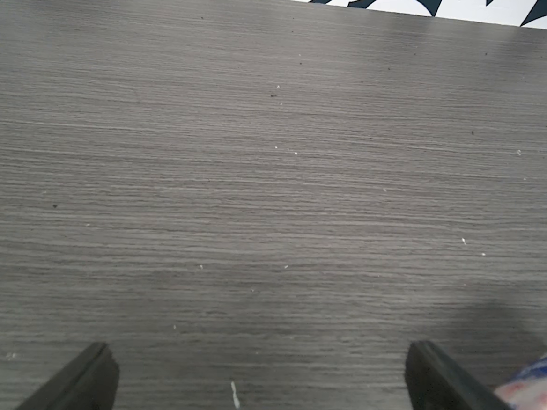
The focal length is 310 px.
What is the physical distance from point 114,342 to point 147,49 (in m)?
0.247

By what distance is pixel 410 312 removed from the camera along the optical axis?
0.178 m

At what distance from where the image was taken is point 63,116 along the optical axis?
220 mm

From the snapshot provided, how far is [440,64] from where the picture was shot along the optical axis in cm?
34.2

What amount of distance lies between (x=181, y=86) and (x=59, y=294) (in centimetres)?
17.5

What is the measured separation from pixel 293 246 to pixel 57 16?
12.96 inches

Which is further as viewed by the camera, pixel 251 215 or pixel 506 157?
pixel 506 157

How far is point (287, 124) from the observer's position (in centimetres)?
24.8

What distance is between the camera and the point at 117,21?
0.307 metres

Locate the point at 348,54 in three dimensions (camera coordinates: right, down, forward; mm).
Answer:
(78, -149, 328)

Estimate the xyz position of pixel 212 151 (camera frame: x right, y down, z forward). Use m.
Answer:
(-0.044, -0.036, 0.220)

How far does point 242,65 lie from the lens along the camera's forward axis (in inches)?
11.33

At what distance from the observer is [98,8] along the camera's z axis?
0.315 m

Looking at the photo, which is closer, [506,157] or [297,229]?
[297,229]

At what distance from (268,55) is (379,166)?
0.156 m

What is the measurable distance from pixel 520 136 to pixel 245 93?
9.45 inches

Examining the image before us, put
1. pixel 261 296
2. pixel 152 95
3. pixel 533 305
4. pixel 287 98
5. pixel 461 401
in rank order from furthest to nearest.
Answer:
pixel 287 98, pixel 152 95, pixel 533 305, pixel 261 296, pixel 461 401

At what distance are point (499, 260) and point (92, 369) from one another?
0.223 metres

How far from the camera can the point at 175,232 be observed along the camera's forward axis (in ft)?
0.593

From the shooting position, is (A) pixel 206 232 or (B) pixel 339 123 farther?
(B) pixel 339 123

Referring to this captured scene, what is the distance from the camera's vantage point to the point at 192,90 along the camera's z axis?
0.841ft

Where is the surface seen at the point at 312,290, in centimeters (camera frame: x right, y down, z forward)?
(2.0, 4.3, 17.5)

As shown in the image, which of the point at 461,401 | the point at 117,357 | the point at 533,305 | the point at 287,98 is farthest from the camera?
the point at 287,98
